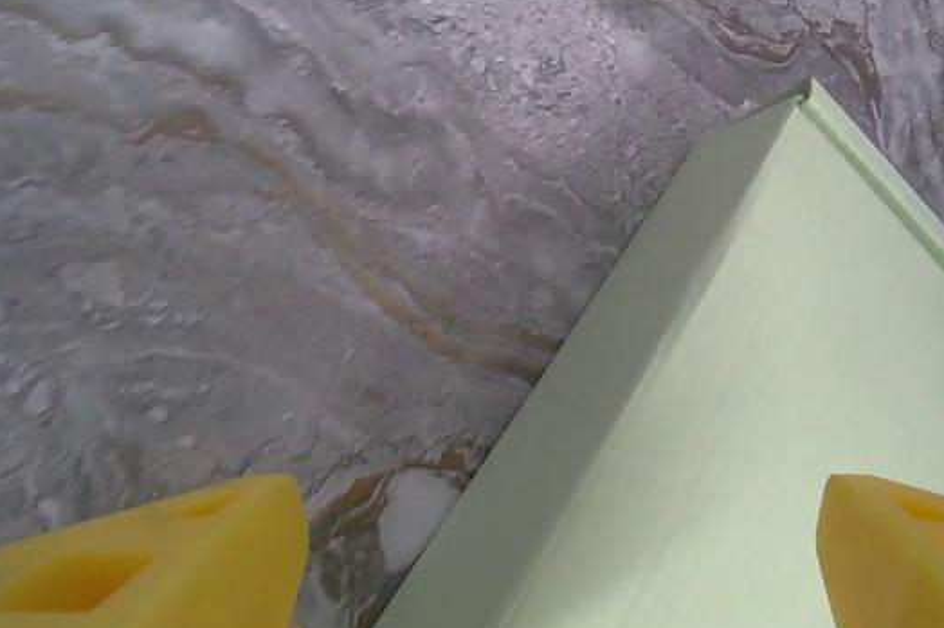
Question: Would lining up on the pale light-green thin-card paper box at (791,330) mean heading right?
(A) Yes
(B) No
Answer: (A)

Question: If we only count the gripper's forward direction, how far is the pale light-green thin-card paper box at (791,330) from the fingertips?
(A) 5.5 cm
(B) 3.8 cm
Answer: (A)

